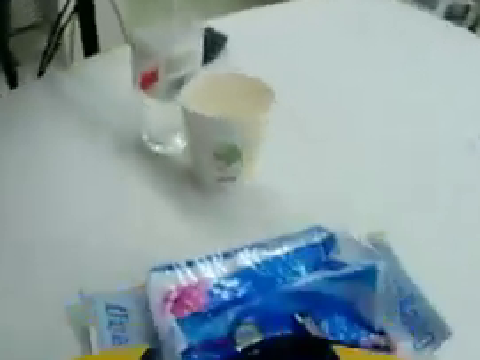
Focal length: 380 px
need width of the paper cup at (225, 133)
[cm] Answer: The paper cup at (225, 133): about 5.7 cm.
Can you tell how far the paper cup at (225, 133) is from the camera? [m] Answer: Maybe 0.266 m.
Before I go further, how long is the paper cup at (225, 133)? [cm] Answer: close to 9.0 cm
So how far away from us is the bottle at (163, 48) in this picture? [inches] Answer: It's about 10.8 in away.
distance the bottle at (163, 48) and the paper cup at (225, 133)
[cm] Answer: 8.4 cm or so.
